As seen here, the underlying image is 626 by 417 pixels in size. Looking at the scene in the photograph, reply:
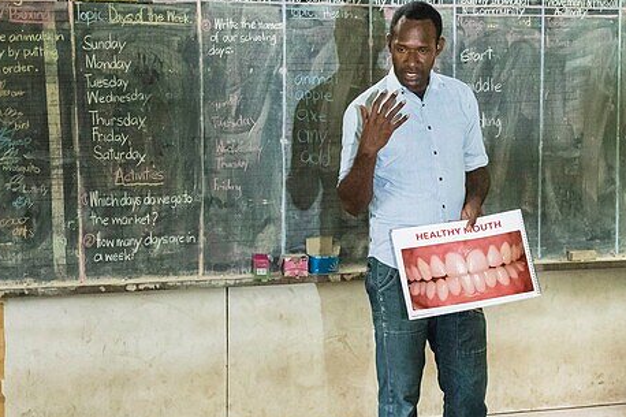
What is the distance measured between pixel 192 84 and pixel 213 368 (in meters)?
1.30

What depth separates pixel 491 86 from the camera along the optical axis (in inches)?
255

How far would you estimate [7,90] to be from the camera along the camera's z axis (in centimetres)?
568

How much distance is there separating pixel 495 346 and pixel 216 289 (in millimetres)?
1480

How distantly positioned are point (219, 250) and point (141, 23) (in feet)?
3.49

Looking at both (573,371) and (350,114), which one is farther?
(573,371)

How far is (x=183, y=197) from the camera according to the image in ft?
19.7

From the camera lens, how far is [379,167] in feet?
16.0

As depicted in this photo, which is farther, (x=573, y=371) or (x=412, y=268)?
(x=573, y=371)

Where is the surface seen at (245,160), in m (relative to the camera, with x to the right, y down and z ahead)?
(-0.31, -0.22, 6.10)

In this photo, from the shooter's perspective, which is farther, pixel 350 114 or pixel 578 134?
pixel 578 134

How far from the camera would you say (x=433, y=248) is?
4754 millimetres

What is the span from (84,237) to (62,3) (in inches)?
39.6

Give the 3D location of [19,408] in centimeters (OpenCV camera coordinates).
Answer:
(-129, 88, 580)

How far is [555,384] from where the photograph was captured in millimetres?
6765

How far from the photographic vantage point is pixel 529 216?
6604 mm

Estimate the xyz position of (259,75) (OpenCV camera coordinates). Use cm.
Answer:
(-25, -60, 609)

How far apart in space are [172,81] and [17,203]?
874 mm

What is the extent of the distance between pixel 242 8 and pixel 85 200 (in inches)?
44.0

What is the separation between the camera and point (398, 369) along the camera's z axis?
475 centimetres

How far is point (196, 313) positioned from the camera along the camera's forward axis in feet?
19.9
